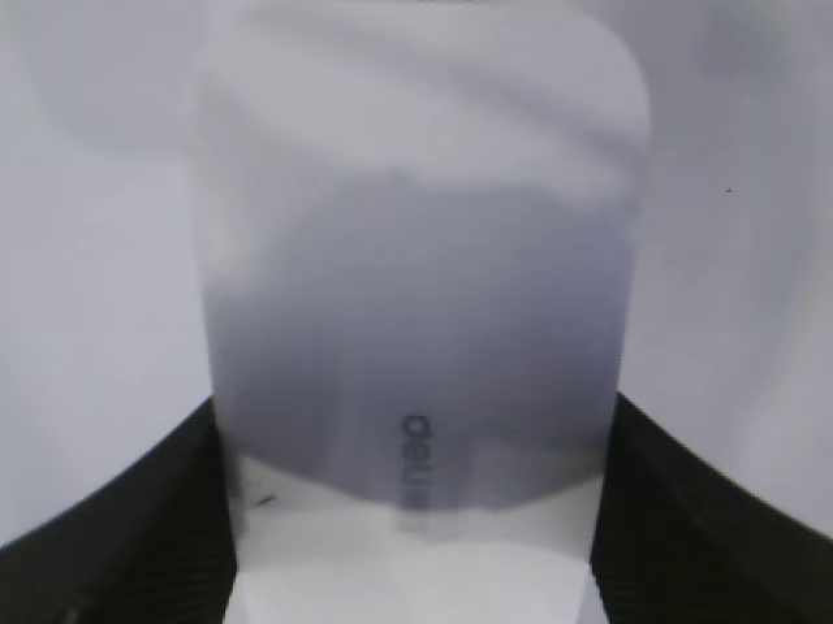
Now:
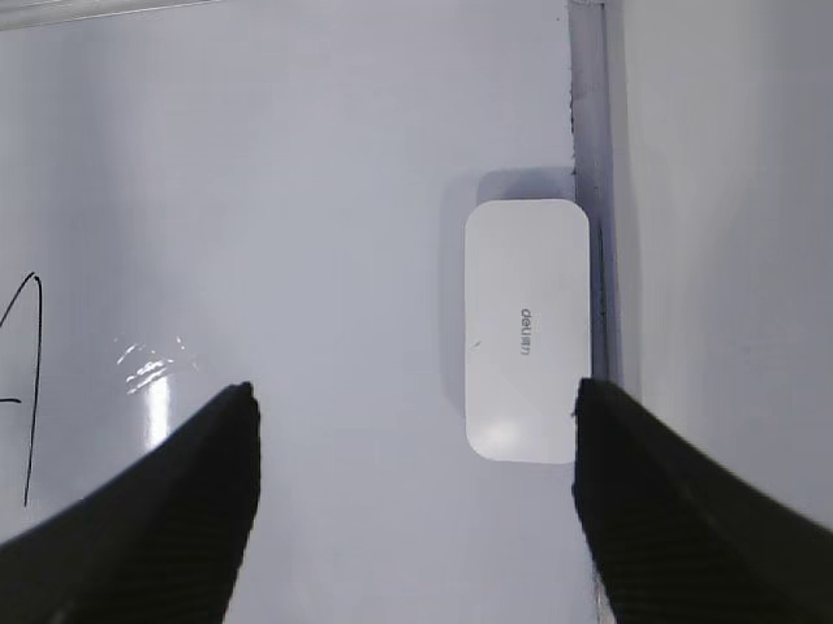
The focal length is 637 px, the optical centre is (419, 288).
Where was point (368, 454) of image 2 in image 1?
hidden
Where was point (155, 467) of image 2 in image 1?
on the gripper
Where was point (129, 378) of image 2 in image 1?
out of view
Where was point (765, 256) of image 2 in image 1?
[629, 193]
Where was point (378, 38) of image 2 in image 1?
out of view
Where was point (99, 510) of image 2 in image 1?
on the gripper
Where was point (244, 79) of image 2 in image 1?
out of view
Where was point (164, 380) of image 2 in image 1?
out of view
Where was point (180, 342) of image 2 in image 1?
out of view
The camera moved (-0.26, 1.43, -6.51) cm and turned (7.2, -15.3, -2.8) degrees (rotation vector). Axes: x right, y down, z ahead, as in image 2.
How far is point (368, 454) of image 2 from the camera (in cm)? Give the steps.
Same point in image 1: hidden, so can't triangulate
Depth ≈ 35.8 cm
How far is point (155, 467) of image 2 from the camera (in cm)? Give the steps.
Same point in image 1: it moves with the camera, so can't triangulate
Depth ≈ 8.8 cm
